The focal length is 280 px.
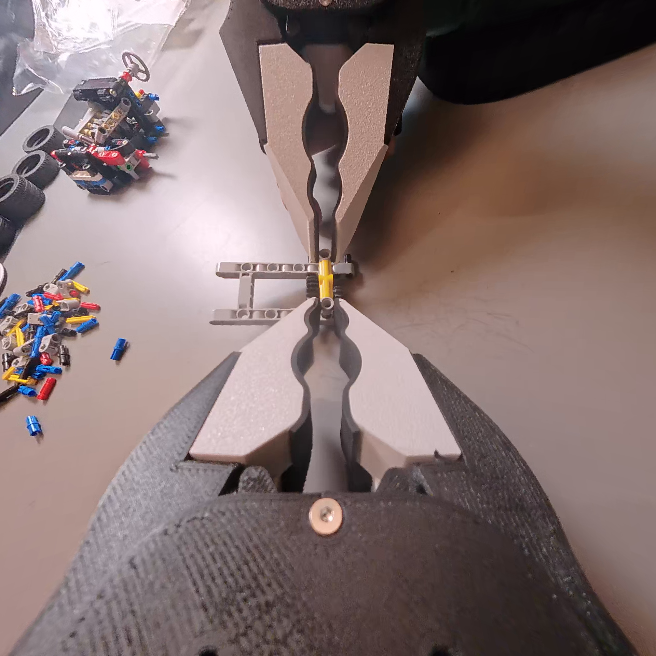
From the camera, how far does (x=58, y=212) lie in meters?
0.277

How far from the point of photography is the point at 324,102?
16.7 cm

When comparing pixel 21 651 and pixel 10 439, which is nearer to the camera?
pixel 21 651

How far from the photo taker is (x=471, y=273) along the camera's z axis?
0.167m

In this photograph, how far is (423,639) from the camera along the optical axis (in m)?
0.038

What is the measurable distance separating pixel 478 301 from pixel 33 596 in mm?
297

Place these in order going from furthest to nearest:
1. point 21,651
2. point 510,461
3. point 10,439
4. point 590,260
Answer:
1. point 10,439
2. point 590,260
3. point 510,461
4. point 21,651

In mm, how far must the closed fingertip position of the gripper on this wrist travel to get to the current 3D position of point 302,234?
42

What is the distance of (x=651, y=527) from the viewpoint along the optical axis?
112 millimetres

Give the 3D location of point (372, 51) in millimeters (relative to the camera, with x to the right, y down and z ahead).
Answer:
(21, -130, 130)

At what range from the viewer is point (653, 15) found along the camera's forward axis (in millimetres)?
192

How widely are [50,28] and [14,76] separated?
0.081 meters

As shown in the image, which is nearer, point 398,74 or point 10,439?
point 398,74

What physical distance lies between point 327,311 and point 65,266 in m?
0.256

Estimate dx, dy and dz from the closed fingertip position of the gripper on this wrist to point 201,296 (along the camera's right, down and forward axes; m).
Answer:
(-0.093, -0.009, 0.050)

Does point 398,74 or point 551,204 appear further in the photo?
point 551,204

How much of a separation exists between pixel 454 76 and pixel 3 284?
42.5cm

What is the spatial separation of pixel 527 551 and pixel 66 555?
22.9cm

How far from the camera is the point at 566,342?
0.469 feet

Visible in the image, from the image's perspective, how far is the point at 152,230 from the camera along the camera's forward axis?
239 mm

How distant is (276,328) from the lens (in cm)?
10.8

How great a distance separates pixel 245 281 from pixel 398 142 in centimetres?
16.6

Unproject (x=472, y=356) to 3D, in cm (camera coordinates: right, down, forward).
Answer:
(7.9, 1.5, 15.0)

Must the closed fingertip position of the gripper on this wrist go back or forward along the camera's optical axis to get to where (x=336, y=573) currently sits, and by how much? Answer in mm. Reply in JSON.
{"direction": "back", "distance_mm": 109}

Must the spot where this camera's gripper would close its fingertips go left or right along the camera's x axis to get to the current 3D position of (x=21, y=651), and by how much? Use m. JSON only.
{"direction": "left", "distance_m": 0.043}

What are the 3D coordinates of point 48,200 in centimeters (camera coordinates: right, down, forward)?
(-29.2, -13.4, 28.8)

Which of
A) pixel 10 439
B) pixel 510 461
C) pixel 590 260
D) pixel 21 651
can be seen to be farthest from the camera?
pixel 10 439
